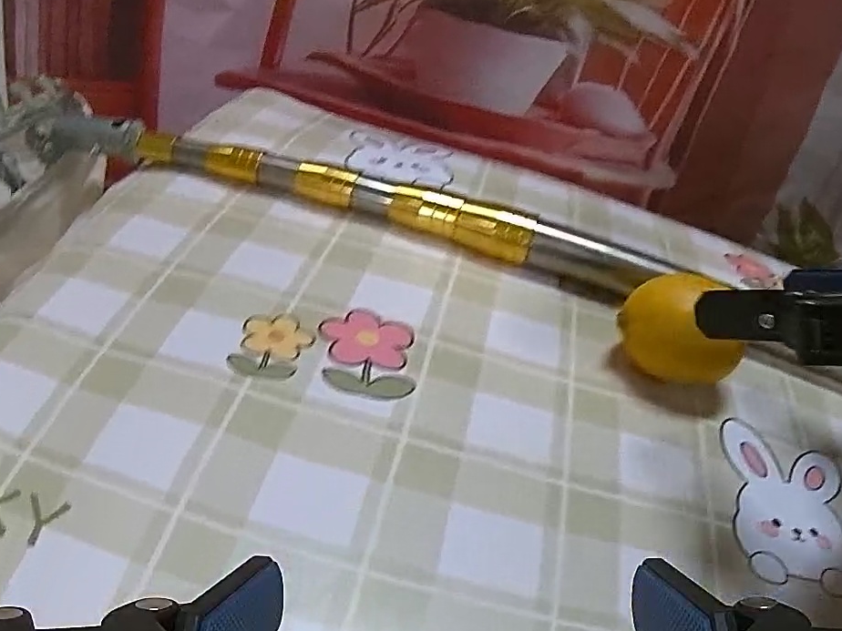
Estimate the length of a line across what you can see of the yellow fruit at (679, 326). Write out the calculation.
Real span ≈ 5.1 cm
Edge pixels: (671, 274), (689, 383)
Span in pixels = √((689 - 671)² + (383 - 274)²) = 110 px
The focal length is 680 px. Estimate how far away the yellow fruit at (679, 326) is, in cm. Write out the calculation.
Depth = focal length × real span / span in pixels = 680 × 5.1 / 110 = 31.5 cm
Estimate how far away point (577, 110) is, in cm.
61.0
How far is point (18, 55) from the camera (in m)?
0.563
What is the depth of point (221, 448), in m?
0.237
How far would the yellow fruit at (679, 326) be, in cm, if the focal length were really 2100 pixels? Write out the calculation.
Depth = focal length × real span / span in pixels = 2100 × 5.1 / 110 = 97.4 cm
